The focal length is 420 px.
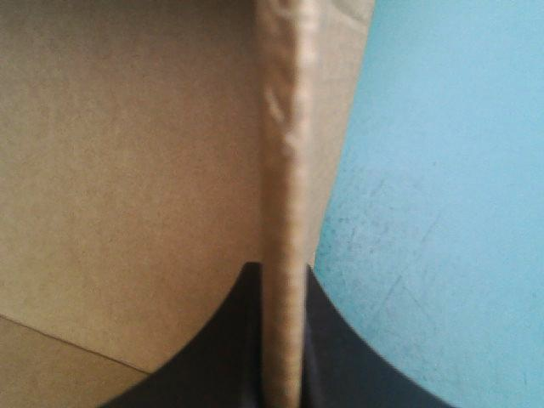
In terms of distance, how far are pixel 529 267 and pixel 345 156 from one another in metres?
0.145

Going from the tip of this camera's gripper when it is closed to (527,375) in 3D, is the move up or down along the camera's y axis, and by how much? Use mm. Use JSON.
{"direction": "down", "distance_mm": 91}

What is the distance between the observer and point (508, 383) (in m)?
0.272

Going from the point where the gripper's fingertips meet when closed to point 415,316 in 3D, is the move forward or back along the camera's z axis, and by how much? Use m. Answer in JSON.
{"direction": "forward", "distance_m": 0.166}

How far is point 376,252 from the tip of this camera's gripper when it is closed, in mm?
194

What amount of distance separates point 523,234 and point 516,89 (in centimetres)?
10.9

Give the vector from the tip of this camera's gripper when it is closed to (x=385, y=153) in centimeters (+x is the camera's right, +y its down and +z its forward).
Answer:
(8.5, -5.6, 19.4)

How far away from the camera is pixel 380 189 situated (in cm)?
31.0

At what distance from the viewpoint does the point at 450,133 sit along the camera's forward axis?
0.315 metres

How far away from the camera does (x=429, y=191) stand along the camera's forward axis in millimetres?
306

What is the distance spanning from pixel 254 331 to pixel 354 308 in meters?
0.225

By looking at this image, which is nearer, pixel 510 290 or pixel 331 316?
pixel 331 316

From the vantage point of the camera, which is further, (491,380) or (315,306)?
(491,380)

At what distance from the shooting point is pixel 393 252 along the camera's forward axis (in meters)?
0.300

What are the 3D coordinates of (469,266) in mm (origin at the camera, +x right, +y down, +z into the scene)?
(137, 57, 292)

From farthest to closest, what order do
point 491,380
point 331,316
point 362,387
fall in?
point 491,380, point 331,316, point 362,387

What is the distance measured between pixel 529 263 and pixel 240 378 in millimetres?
286

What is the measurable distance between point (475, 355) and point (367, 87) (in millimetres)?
205

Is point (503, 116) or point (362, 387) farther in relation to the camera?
point (503, 116)

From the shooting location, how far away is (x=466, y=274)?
292 mm

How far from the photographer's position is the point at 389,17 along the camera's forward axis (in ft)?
1.139

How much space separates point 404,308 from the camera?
291mm

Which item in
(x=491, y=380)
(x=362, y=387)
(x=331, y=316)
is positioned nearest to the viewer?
(x=362, y=387)

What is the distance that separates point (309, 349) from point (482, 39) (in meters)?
0.333

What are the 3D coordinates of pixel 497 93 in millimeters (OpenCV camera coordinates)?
(171, -69, 319)

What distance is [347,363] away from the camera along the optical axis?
72mm

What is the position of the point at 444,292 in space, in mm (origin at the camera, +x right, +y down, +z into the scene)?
(119, 74, 290)
